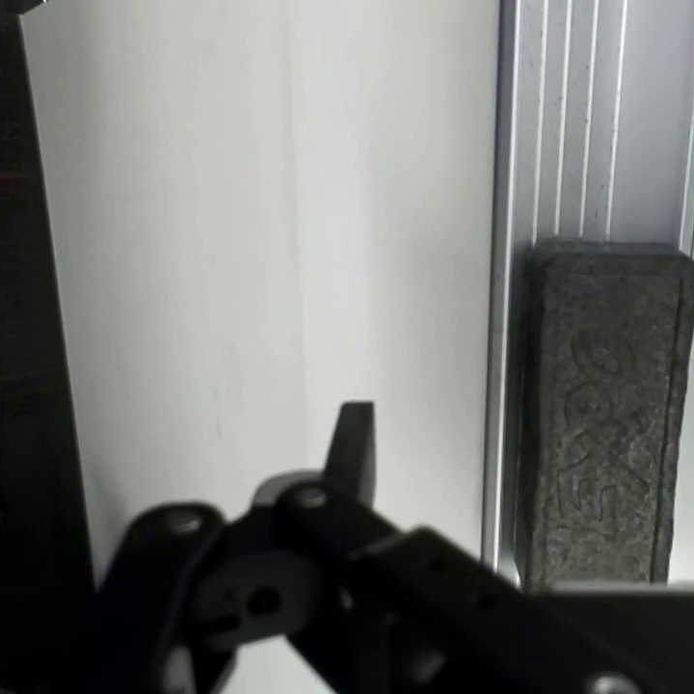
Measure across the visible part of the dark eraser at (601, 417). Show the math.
True size: about 5.0 cm
Endpoints: (523, 414), (680, 421)
Size in pixels = sqrt((680 - 523)^2 + (421 - 414)^2) = 157 px
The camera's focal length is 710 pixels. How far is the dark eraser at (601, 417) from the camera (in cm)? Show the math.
Distance from the camera = focal length * true size / size in pixels = 710 * 5.0 / 157 = 22.6 cm
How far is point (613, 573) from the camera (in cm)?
24.2
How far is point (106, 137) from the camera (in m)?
0.72
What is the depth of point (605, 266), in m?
0.22
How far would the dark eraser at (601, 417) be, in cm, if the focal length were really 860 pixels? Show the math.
Distance from the camera = focal length * true size / size in pixels = 860 * 5.0 / 157 = 27.4 cm
